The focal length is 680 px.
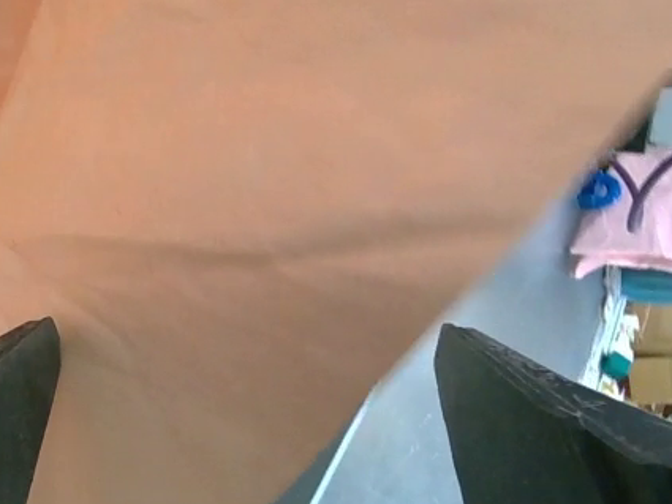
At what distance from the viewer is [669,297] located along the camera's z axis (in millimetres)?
944

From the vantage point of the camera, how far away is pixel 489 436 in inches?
4.75

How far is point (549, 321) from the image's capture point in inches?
29.23

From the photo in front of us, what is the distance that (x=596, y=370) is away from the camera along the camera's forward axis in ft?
2.958

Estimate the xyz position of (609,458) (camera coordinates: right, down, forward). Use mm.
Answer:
(31, 24, 82)

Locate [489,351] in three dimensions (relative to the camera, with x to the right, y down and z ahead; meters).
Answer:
(0.027, 0.018, 0.125)

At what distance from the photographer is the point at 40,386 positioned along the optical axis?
0.131m

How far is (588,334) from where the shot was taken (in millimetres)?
866

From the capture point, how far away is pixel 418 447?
0.515 m

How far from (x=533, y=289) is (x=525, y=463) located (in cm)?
61.4

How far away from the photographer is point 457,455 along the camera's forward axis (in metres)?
0.139

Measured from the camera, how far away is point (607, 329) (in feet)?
3.072

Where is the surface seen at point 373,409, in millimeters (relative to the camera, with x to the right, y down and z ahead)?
(24, 106, 459)
